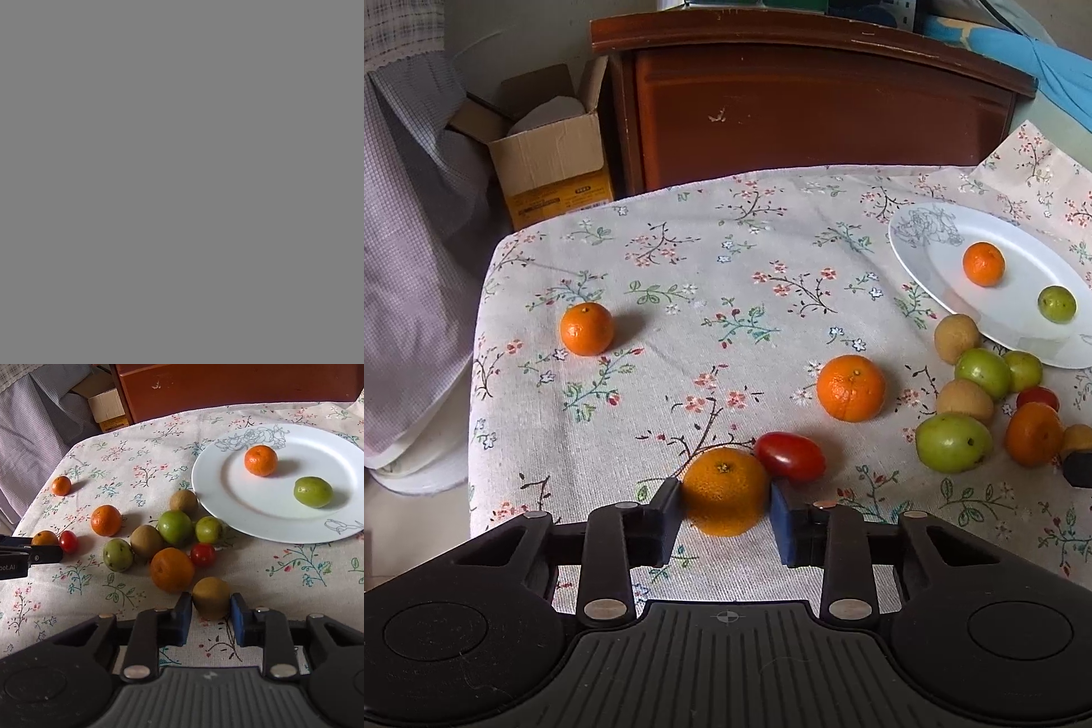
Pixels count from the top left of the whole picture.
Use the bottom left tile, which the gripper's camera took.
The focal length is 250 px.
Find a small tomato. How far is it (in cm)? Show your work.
Pixel: (203, 554)
Endpoints: (189, 555), (216, 555)
Size in the image = 216 - 189 = 27 px
True size ≈ 2.0 cm
Depth = focal length · true size / size in the image = 250 · 2.0 / 27 = 18.5 cm
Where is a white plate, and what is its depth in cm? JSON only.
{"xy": [357, 513], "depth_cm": 19.4}
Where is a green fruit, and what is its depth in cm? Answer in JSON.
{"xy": [312, 491], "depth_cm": 19.9}
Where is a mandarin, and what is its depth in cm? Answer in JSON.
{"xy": [261, 460], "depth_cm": 23.6}
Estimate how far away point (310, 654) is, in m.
0.08
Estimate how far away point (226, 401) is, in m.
0.36
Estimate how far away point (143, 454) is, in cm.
33.7
